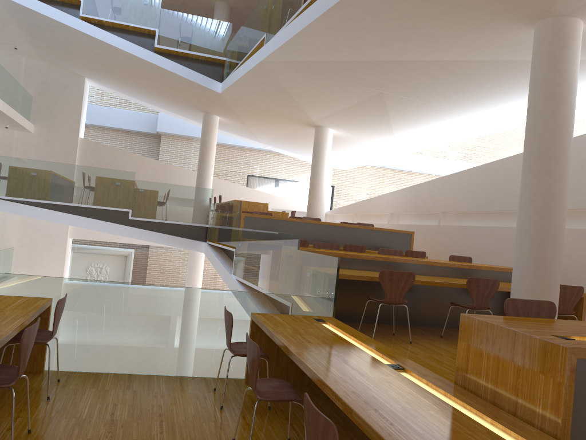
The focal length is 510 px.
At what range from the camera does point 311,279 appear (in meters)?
5.21

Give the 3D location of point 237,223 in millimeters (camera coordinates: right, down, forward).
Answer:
(-926, 52, 8426)

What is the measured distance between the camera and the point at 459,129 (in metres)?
9.73

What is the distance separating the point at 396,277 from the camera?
16.1 ft

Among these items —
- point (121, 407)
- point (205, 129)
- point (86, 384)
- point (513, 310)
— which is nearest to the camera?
point (513, 310)

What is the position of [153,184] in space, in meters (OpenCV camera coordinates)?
(-2.87, -0.73, 10.46)

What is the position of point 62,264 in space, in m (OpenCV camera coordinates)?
(-6.36, 1.24, 14.01)

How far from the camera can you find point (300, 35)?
637 cm

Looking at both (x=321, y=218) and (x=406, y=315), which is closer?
(x=406, y=315)

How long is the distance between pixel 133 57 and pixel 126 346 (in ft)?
25.8

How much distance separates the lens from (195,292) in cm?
441

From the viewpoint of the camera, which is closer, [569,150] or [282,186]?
[569,150]

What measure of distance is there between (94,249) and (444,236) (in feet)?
32.5

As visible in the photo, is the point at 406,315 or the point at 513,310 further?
the point at 406,315

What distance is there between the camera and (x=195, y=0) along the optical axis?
1362 centimetres

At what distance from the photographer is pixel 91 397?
12.1 ft

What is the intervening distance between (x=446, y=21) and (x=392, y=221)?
6996mm

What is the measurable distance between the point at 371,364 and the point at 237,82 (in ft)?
24.7

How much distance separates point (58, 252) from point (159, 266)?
277cm

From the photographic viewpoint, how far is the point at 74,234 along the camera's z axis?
1419 centimetres

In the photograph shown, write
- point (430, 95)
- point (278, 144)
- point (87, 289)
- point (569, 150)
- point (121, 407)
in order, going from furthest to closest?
1. point (278, 144)
2. point (430, 95)
3. point (569, 150)
4. point (87, 289)
5. point (121, 407)

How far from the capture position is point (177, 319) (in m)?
4.38

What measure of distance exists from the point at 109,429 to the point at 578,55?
5.10 m
